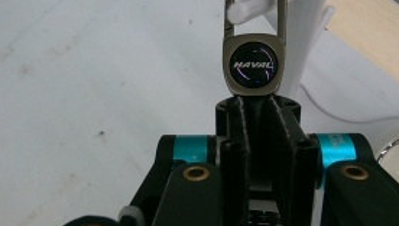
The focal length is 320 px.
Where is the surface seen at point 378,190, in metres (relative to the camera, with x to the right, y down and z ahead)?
(0.037, 0.016, 0.063)

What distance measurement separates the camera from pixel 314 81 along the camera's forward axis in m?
0.30

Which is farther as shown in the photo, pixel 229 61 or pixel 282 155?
pixel 229 61

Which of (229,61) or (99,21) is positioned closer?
(229,61)

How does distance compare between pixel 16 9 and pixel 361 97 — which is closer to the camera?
pixel 361 97

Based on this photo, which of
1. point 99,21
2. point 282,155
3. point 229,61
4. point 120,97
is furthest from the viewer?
point 99,21

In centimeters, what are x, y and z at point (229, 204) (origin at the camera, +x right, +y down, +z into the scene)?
(0.8, 2.4, 8.1)

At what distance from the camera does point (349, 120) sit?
0.934ft

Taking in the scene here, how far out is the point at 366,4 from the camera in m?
0.32

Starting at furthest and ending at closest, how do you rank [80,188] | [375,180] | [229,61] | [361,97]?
[80,188], [361,97], [229,61], [375,180]

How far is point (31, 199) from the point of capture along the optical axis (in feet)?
1.06

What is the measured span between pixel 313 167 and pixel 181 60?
0.904 ft

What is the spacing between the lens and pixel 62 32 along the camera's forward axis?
0.38 metres

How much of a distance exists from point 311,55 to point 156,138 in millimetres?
178

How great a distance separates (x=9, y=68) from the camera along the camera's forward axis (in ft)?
1.23

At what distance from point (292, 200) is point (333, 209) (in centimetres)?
1.4

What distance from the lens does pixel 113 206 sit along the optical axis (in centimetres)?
30.6

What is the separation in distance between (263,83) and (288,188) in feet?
0.16

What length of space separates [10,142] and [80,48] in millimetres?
124

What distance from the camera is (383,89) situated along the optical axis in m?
0.29

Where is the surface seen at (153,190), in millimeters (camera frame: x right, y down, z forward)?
(-11, 19, 79)

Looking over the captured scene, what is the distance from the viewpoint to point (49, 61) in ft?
1.21

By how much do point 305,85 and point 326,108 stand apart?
0.03 metres
